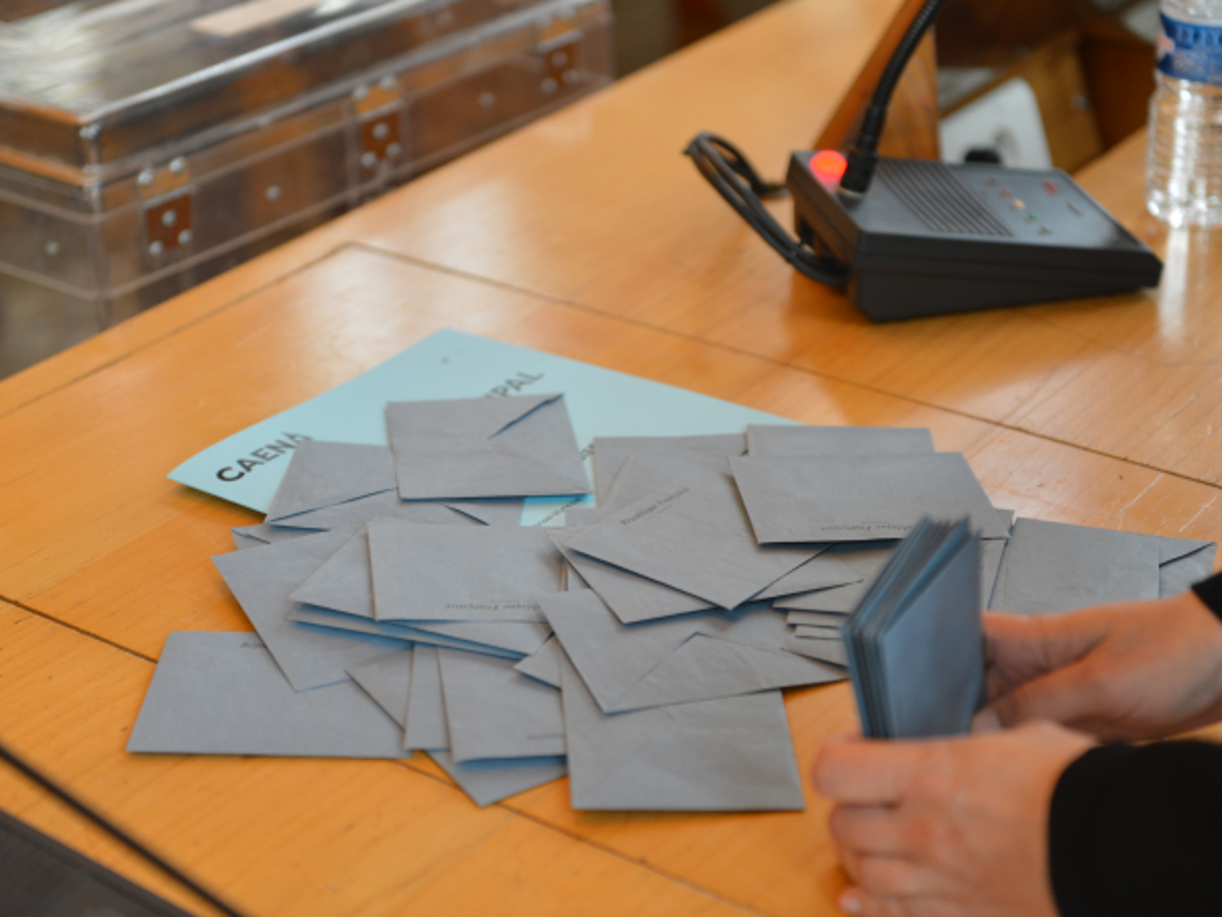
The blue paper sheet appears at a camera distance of 116.6 centimetres.
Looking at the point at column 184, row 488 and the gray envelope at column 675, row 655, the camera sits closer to the gray envelope at column 675, row 655.
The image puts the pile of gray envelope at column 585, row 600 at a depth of 93.7 centimetres.
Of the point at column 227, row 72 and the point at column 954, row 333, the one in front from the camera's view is the point at column 954, row 333.
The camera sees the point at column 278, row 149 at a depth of 165.8 centimetres.
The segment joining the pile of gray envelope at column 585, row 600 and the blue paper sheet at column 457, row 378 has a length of 27.1 centimetres.
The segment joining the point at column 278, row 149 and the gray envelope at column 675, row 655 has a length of 89.1 centimetres.
